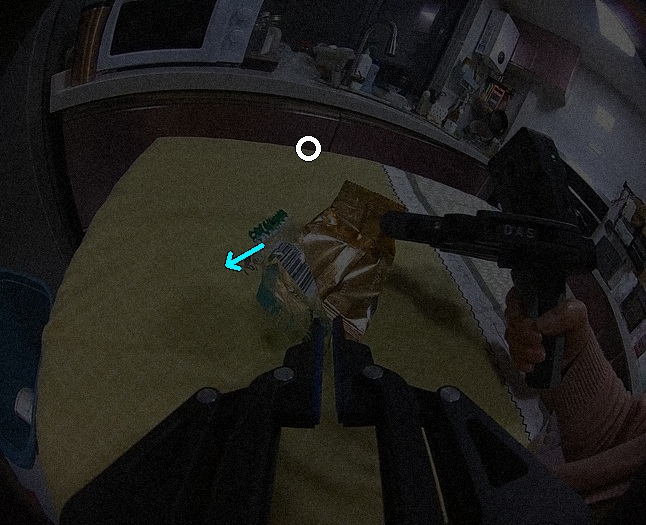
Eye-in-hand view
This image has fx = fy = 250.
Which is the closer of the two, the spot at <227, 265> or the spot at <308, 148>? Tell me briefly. The spot at <227, 265> is closer.
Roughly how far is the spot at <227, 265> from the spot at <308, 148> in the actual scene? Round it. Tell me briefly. Looks like 22 inches.
